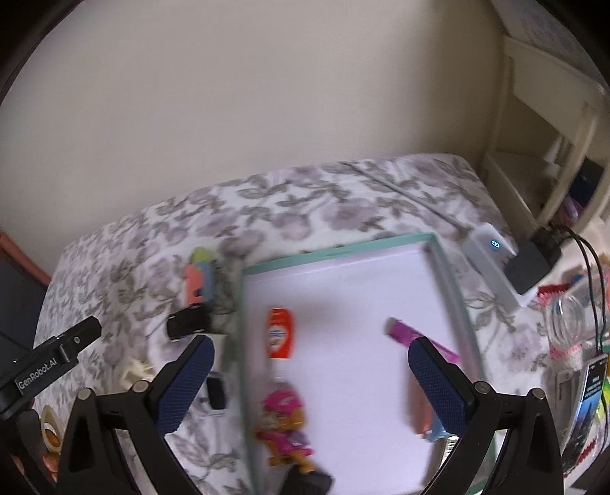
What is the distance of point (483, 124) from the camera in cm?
30.5

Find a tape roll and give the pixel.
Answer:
(49, 426)

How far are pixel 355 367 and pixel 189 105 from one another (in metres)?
0.46

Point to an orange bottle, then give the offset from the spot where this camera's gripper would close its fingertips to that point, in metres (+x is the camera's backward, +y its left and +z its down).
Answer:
(280, 333), offset (-0.097, 0.029, 0.028)

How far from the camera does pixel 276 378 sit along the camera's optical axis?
223mm

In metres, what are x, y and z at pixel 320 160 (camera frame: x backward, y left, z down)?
(-0.401, -0.021, -0.200)

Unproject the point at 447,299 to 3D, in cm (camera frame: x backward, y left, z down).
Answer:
(-22.7, -15.4, 3.4)

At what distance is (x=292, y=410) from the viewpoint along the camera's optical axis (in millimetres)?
175

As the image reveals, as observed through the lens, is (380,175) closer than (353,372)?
No

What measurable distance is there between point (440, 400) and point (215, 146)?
46.3 centimetres

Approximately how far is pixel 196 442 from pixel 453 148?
63.8 centimetres

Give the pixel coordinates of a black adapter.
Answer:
(532,262)

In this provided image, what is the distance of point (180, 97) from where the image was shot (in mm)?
278

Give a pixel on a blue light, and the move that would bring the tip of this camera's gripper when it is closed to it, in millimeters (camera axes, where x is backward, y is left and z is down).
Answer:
[495,243], offset (-91, -228, -67)

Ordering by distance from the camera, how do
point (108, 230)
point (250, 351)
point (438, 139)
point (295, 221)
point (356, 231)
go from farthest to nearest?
point (108, 230) > point (438, 139) > point (295, 221) > point (356, 231) > point (250, 351)

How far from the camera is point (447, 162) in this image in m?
0.34

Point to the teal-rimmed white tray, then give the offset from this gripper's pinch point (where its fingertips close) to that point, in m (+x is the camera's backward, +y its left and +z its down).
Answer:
[450,274], offset (-0.091, -0.150, -0.030)

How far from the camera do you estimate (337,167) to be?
0.37 meters

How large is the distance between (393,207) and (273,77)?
0.28m

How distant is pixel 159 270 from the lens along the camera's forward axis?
335 millimetres

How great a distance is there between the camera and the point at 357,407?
0.636 feet
